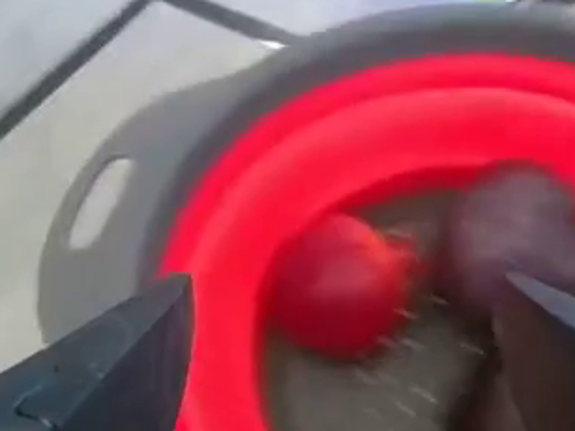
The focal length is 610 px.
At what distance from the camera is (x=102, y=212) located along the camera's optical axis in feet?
0.570

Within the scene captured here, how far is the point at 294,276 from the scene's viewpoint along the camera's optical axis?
7.76 inches

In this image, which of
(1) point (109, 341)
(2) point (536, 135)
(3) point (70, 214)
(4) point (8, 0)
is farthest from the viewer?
(4) point (8, 0)

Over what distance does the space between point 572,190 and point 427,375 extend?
0.251 feet

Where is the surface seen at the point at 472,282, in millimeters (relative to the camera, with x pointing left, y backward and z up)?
(-57, -185, -20)

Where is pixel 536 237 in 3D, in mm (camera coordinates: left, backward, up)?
(-74, -178, -6)

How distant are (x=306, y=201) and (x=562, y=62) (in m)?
0.096

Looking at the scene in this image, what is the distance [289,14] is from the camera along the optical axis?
1.710 meters

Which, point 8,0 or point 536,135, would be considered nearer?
point 536,135

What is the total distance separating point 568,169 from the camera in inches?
7.58

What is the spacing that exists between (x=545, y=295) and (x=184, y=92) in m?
0.136

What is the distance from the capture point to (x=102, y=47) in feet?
5.843

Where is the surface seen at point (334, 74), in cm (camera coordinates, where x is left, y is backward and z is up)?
(-1.6, -20.1, 4.7)

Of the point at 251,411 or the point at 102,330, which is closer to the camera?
the point at 102,330

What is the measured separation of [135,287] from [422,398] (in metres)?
0.102

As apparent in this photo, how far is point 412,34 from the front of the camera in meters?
0.200

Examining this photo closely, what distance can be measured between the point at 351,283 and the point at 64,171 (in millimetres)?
1478

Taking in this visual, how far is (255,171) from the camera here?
7.92 inches

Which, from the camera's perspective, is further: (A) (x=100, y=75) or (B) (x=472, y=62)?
(A) (x=100, y=75)

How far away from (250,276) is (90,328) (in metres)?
0.118

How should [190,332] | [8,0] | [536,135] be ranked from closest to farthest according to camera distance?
[190,332] < [536,135] < [8,0]

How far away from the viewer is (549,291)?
9.6 centimetres

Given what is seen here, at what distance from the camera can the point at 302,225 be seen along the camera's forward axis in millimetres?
206
